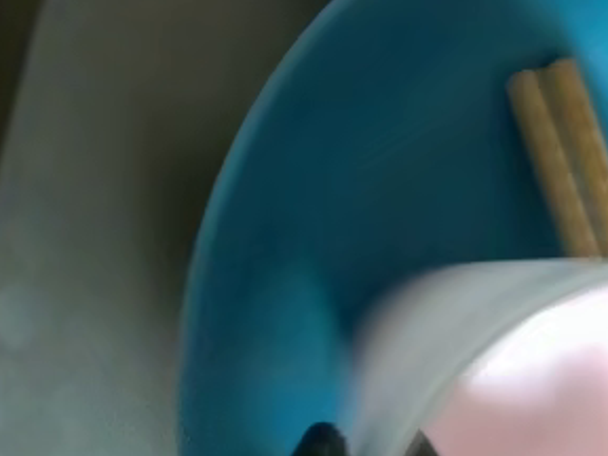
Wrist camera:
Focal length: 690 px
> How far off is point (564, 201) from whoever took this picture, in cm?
around 17.1 cm
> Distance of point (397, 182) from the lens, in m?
around 0.165 m
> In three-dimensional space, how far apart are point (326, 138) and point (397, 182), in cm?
around 3.4 cm
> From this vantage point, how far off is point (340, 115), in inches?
around 5.4 in
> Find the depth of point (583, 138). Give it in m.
around 0.169 m
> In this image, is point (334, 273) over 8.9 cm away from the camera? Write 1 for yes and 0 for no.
1
